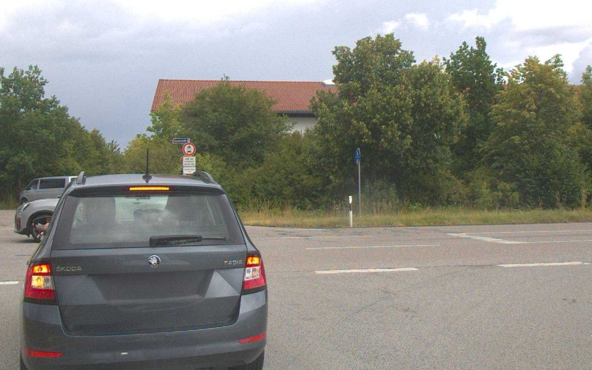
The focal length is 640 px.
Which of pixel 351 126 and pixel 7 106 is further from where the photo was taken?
pixel 7 106

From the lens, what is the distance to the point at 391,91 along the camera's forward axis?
98.5 feet

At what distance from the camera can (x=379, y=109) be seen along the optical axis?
2883cm

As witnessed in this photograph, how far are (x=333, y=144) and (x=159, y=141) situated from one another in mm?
15055

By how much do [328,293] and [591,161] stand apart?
92.9 ft

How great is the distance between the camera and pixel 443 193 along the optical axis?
33.7 meters

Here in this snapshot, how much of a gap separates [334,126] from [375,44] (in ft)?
15.5

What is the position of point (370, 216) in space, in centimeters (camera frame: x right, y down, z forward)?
(282, 115, 2420)

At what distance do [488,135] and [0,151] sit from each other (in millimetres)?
30774

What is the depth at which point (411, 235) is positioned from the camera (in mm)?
17108

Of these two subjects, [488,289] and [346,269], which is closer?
[488,289]

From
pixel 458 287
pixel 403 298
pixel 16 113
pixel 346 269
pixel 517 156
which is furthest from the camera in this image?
pixel 16 113

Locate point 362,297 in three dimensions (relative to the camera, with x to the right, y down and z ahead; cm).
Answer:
(81, 130, 779)

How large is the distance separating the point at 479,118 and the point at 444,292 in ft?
101

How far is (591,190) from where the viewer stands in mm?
31030

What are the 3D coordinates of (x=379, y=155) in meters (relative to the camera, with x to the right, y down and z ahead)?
(3.91, -1.30, 29.90)

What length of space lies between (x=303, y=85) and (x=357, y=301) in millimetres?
51108

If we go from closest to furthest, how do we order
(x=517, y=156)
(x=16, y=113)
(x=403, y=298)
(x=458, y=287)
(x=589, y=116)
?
(x=403, y=298) < (x=458, y=287) < (x=517, y=156) < (x=589, y=116) < (x=16, y=113)

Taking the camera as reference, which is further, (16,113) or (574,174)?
(16,113)

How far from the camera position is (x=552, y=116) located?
3520cm

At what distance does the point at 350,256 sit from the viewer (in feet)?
38.7

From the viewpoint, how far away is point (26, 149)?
4477 cm

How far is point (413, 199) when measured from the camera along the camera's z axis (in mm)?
33802
